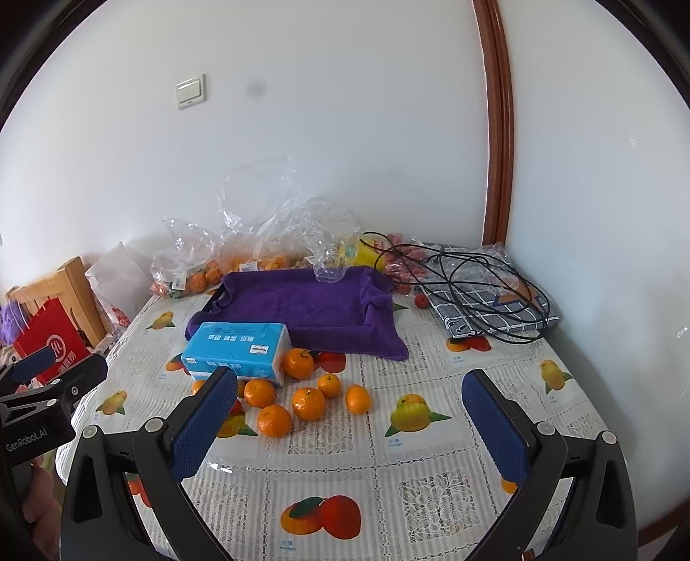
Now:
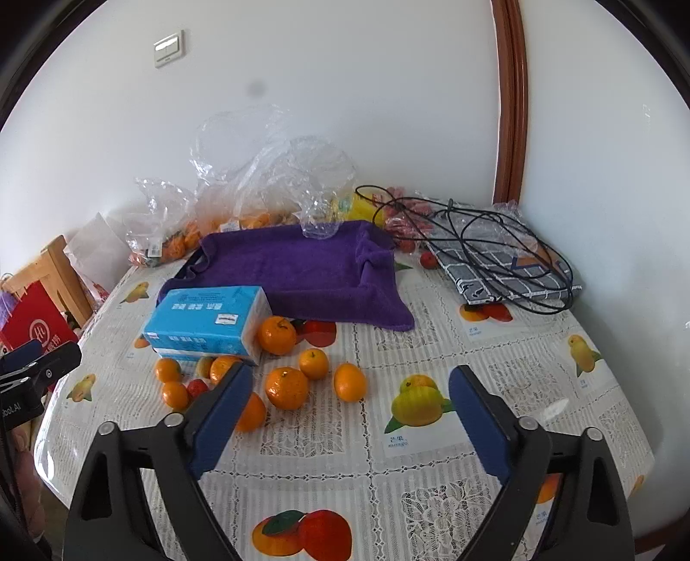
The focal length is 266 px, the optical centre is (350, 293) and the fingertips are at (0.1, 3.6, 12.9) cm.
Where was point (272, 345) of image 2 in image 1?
[295, 371]
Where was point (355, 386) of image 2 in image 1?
[362, 401]
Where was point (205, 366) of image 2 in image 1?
[240, 387]
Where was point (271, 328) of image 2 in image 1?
[295, 357]
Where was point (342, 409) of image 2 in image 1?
[351, 420]
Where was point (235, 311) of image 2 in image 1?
[266, 343]
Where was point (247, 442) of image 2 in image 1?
[276, 446]
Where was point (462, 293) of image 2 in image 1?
[449, 329]
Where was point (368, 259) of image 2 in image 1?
[371, 302]
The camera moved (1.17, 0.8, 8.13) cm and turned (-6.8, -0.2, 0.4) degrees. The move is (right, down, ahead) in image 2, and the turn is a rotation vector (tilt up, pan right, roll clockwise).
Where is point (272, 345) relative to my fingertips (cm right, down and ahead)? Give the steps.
In image 1: (295, 371)
Lens distortion: small
With the camera's turn undone = (295, 371) rotated by (6.8, 0.2, -0.4) degrees = (298, 338)
Parallax in x = 298 - 272 = 26 px
Pixels from centre = 298 - 350 = -52 px
Depth = (focal length * move right - pixels from centre * move ahead) / parallax = (266 * 1.17 - (-52) * 8.13) / 26 = (311.22 - (-422.76)) / 26 = 733.98 / 26 = 28.2 cm
Right of the camera ≈ -8.6 cm
Down from the camera ≈ 5.8 cm
Offset = (right, down, depth) - fingertips = (-8.6, 5.8, 28.2) - (0.1, 3.6, 12.9) = (-8.7, 2.2, 15.3) cm
Between the fingers? no
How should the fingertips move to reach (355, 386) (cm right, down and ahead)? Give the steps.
In image 1: (362, 401)
Lens distortion: too large to triangulate
Depth ≈ 23.7 cm
Right of the camera ≈ 0.4 cm
Down from the camera ≈ 8.6 cm
Offset = (right, down, depth) - fingertips = (0.4, 8.6, 23.7) - (0.1, 3.6, 12.9) = (0.3, 5.0, 10.8) cm
Between the fingers? no
